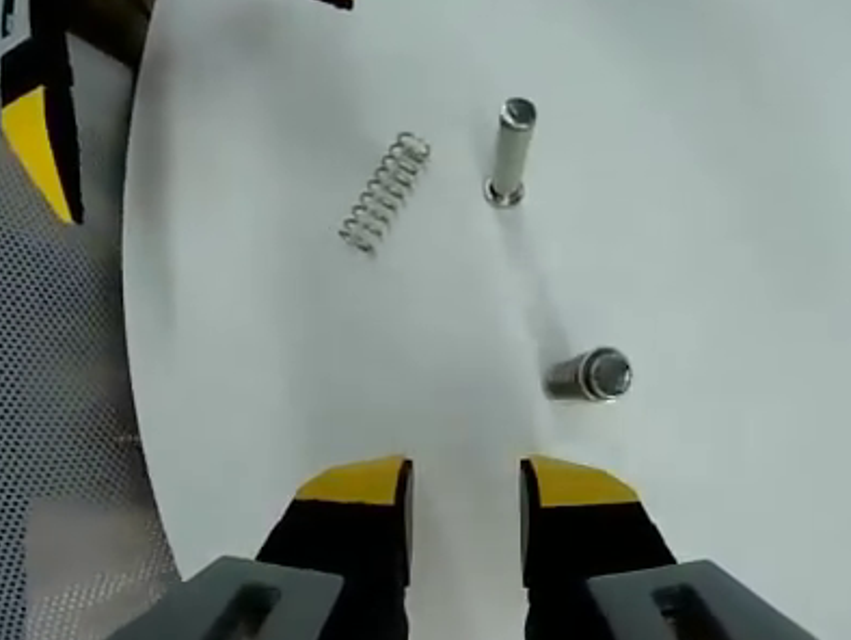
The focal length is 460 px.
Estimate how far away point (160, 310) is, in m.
0.176
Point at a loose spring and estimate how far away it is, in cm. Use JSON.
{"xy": [385, 191], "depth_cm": 19.1}
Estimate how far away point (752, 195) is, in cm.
19.1
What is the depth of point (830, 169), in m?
0.197
